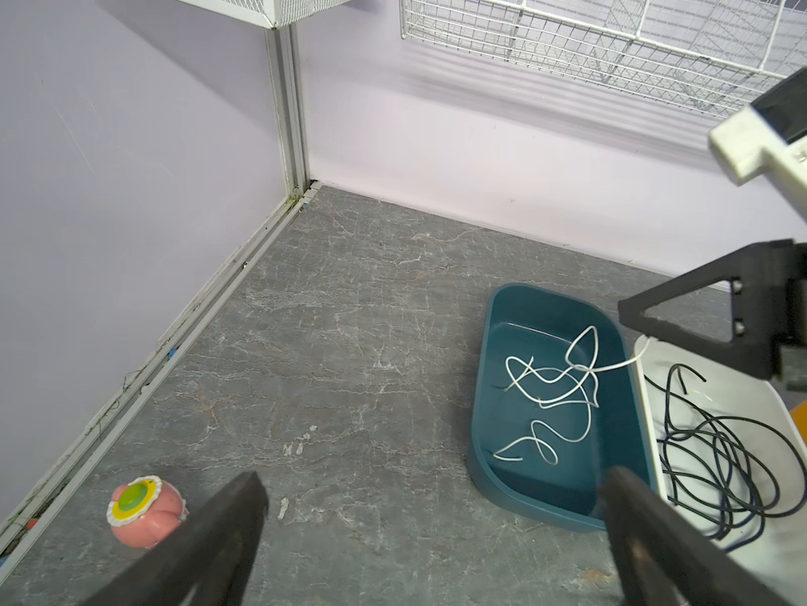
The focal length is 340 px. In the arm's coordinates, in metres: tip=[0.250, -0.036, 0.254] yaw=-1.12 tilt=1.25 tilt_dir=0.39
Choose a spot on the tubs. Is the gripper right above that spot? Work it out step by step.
Tubs: at (541, 480)
Going straight down, the gripper lands at: (368, 601)
Offset right in the picture ≈ 0.162 m
Offset up in the picture ≈ 0.087 m
Picture right, in the arm's axes = (cos(yaw), sin(yaw)) = (cos(-1.12), sin(-1.12)) = (0.436, -0.900)
Picture up, in the arm's axes = (-sin(yaw), cos(yaw)) = (0.900, 0.436)
Move = offset right × picture right + offset up × picture up = 0.162 × (0.436, -0.900) + 0.087 × (0.900, 0.436) = (0.149, -0.108) m
New position = tip + move = (0.250, -0.036) + (0.149, -0.108) = (0.399, -0.144) m
Distance to move = √(0.149² + (-0.108)²) = 0.184 m
Lined up (within 0.02 m)? 0.184 ≥ 0.02, so no
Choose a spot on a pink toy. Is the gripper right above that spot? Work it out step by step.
Pink toy: at (145, 511)
Going straight down, the gripper lands at: (368, 601)
Offset right in the picture ≈ -0.162 m
Offset up in the picture ≈ 0.042 m
Picture right, in the arm's axes = (cos(yaw), sin(yaw)) = (cos(-1.12), sin(-1.12)) = (0.436, -0.900)
Picture up, in the arm's axes = (-sin(yaw), cos(yaw)) = (0.900, 0.436)
Move = offset right × picture right + offset up × picture up = -0.162 × (0.436, -0.900) + 0.042 × (0.900, 0.436) = (-0.033, 0.164) m
New position = tip + move = (0.250, -0.036) + (-0.033, 0.164) = (0.217, 0.128) m
Distance to move = √((-0.033)² + 0.164²) = 0.167 m
Lined up (within 0.02 m)? 0.167 ≥ 0.02, so no
